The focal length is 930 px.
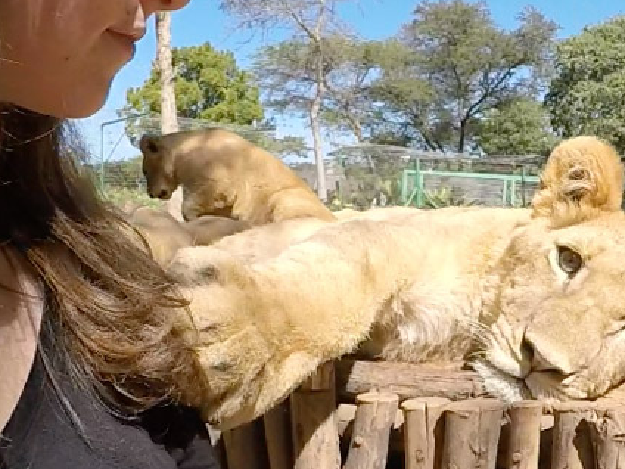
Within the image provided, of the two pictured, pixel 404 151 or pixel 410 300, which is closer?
pixel 410 300

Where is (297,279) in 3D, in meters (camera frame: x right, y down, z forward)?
(-0.03, 0.09, 1.85)

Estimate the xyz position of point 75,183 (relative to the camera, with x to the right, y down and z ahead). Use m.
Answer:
(-0.37, -0.08, 1.44)

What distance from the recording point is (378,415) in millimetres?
2237

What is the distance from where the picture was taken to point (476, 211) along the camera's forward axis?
8.99ft

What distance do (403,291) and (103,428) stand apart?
1262 mm

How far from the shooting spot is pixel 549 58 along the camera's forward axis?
37.0 metres

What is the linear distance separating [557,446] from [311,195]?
1719mm

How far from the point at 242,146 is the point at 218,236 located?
112 cm

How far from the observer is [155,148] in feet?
12.6

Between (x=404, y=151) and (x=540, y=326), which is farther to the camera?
(x=404, y=151)

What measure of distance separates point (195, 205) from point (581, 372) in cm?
194

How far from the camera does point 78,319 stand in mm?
1220

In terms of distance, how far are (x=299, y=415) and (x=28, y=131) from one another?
1.14 metres

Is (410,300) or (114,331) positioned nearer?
(114,331)

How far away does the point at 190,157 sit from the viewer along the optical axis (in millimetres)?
3751

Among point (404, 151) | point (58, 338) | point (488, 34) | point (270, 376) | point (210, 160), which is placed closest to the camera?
point (58, 338)

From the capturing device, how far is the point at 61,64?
1019 millimetres

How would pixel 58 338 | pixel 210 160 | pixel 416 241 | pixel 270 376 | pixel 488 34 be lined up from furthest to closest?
pixel 488 34 → pixel 210 160 → pixel 416 241 → pixel 270 376 → pixel 58 338

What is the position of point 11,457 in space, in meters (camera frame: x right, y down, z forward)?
(-0.34, 0.25, 1.03)

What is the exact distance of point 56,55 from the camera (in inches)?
39.7

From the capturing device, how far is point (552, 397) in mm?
2169

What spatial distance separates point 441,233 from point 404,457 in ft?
2.02
